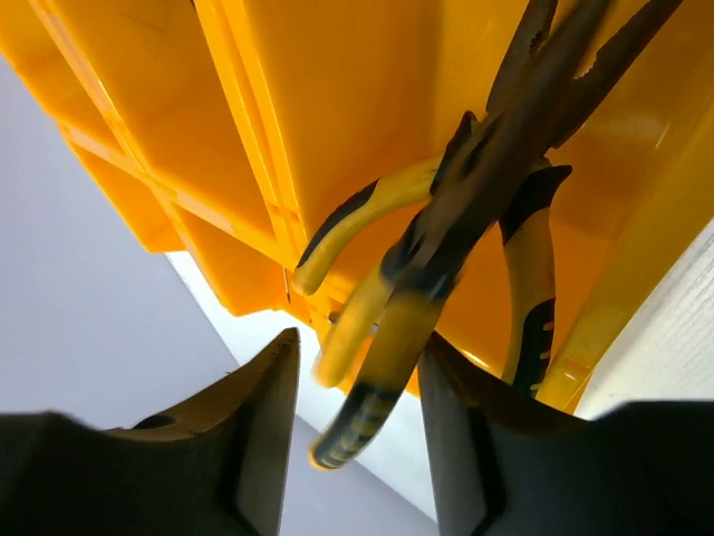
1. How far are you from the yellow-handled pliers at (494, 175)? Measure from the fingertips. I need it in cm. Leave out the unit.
7.2
